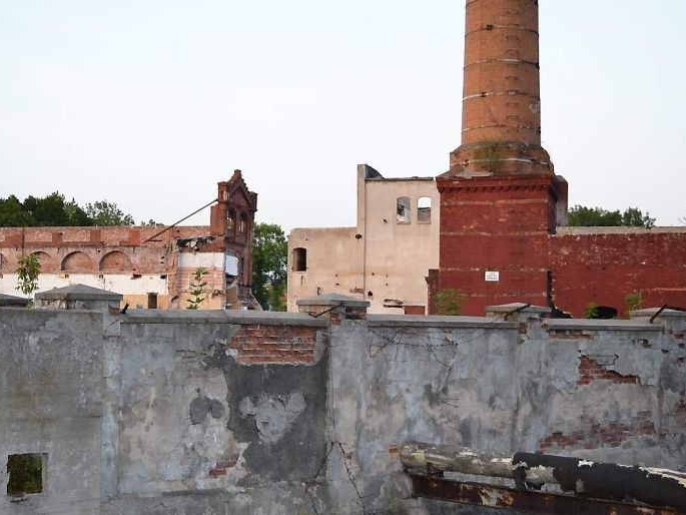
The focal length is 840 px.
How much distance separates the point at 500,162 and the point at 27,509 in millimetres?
19032

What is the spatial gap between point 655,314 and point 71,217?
51956mm

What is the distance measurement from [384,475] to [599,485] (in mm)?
2575

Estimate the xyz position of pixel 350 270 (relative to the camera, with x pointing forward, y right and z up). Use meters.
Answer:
(38.82, 0.32, -0.58)

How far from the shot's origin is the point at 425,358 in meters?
9.58

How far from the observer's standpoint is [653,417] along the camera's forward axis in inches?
454

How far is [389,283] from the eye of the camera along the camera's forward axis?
38.3 meters

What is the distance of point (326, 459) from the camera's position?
8850mm

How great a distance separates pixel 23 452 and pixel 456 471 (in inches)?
165

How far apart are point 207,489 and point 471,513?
321cm

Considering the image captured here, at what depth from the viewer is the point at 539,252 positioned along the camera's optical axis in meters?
23.6

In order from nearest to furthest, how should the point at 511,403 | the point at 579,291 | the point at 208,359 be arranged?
1. the point at 208,359
2. the point at 511,403
3. the point at 579,291

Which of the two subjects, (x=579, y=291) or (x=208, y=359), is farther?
(x=579, y=291)

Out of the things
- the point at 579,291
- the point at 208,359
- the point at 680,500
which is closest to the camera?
the point at 680,500

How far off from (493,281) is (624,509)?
16.7 meters

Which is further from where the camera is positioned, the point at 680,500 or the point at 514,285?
the point at 514,285

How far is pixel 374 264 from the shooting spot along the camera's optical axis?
38.6m

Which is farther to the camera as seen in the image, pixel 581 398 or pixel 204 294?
pixel 204 294

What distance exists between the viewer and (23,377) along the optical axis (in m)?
7.16

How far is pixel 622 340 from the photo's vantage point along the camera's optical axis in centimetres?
1127

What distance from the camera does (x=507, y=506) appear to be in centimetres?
818

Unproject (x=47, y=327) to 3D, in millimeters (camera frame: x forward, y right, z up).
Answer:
(7293, -2572, -606)

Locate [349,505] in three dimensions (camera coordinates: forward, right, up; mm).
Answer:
(8955, 64, -2638)
